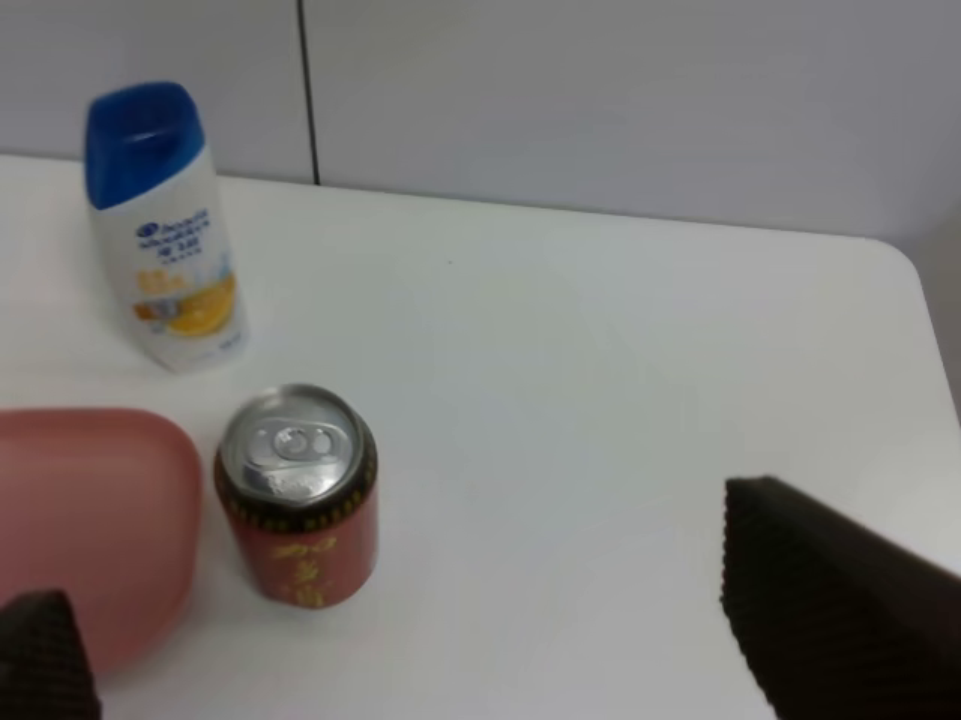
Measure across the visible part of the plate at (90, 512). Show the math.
True span ≈ 13.2 cm
Edges: (102, 410), (102, 677)
Span in the image = 677 − 410 = 267 px
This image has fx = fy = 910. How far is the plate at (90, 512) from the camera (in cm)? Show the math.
Distance = focal length × true span ÷ span in the image = 910 × 13.2 ÷ 267 = 45.0 cm
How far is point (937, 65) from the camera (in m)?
0.511
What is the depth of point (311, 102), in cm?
54.4
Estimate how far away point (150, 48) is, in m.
0.516
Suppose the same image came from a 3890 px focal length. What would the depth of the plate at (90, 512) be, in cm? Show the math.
Distance = focal length × true span ÷ span in the image = 3890 × 13.2 ÷ 267 = 192.3 cm
